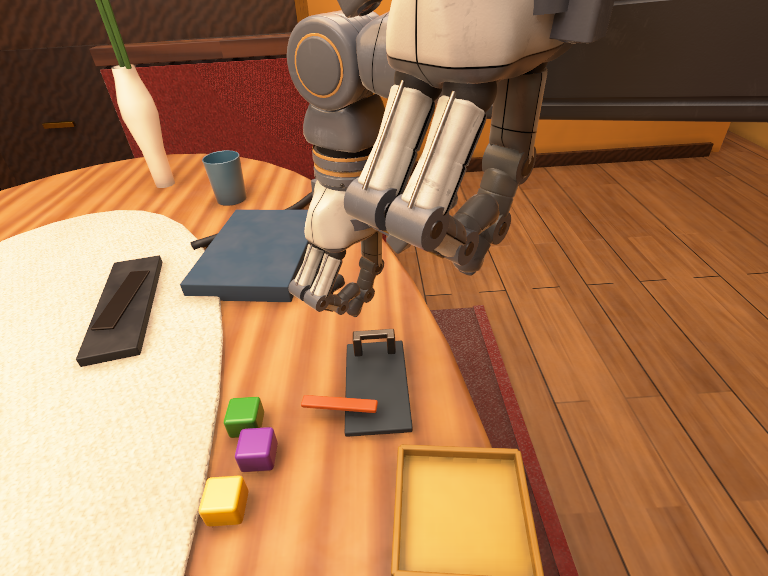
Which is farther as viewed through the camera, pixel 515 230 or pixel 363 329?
pixel 515 230

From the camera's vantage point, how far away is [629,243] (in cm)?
206.3

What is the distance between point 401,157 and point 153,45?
5.171ft

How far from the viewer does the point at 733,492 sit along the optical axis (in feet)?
3.73

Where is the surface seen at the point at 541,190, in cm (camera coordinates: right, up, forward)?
(88.6, 54.8, 253.6)

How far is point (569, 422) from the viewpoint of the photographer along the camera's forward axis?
1323 mm

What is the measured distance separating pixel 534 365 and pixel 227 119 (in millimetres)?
1331

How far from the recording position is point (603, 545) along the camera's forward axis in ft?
3.46

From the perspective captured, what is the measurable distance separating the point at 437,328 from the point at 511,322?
3.822 ft

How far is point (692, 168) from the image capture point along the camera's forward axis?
105.10 inches

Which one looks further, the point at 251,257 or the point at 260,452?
the point at 251,257

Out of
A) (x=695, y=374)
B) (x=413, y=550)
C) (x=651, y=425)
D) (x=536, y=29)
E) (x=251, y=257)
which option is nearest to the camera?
(x=536, y=29)

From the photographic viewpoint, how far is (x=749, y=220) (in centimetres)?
217.2

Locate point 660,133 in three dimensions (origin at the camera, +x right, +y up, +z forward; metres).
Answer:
(1.689, 0.944, 2.755)

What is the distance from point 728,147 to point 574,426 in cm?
263.7

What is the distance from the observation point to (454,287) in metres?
1.86

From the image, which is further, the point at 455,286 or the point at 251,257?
the point at 455,286

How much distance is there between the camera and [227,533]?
0.39 m

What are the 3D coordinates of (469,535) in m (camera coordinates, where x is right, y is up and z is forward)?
(0.071, -0.206, 0.376)

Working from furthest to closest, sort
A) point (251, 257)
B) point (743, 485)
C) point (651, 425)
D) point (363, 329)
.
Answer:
1. point (651, 425)
2. point (743, 485)
3. point (251, 257)
4. point (363, 329)

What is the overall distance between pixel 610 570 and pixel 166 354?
1055 millimetres

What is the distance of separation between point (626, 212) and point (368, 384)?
2233 mm

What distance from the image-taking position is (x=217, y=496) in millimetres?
391
